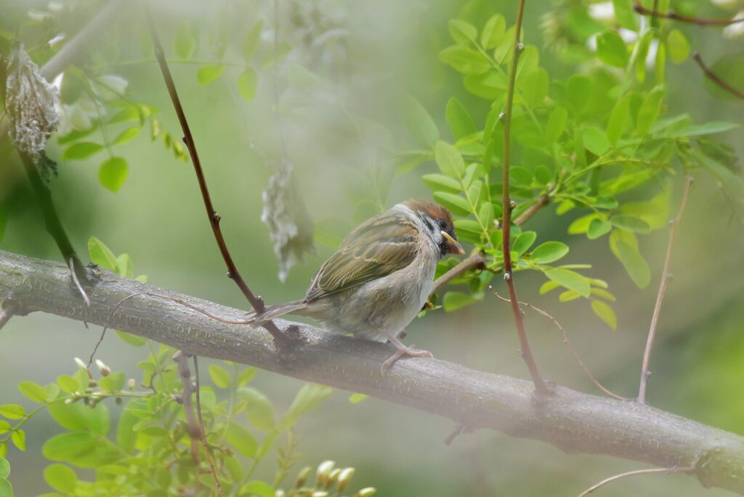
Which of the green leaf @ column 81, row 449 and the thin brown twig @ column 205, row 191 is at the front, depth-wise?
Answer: Going with the thin brown twig.
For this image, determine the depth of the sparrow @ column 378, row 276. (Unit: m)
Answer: Close to 0.674 m.
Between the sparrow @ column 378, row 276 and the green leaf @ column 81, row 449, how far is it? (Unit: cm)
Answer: 19.7 cm
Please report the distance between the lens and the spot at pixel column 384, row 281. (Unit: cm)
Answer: It's 67.0 cm away.
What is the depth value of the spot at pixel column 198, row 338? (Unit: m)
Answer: Its depth is about 0.608 m.
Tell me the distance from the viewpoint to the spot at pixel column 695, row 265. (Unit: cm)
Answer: The depth is 85.7 cm.
